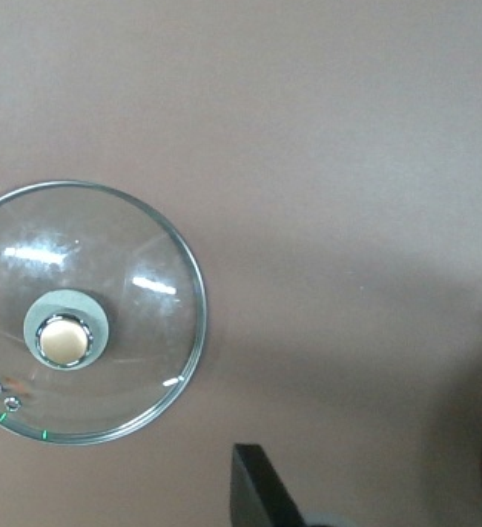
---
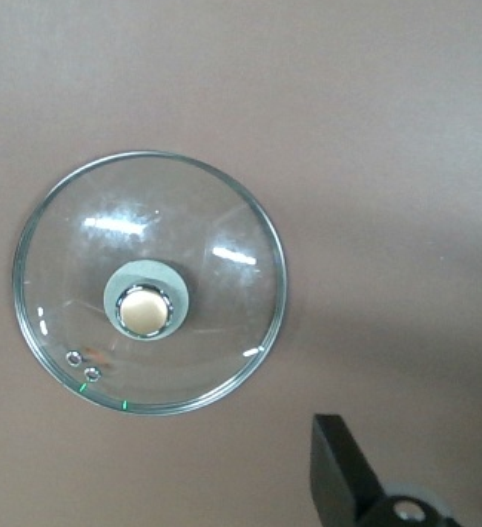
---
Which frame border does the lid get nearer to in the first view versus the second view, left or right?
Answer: left
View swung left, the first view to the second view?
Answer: yes
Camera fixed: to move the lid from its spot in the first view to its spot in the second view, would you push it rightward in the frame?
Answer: yes
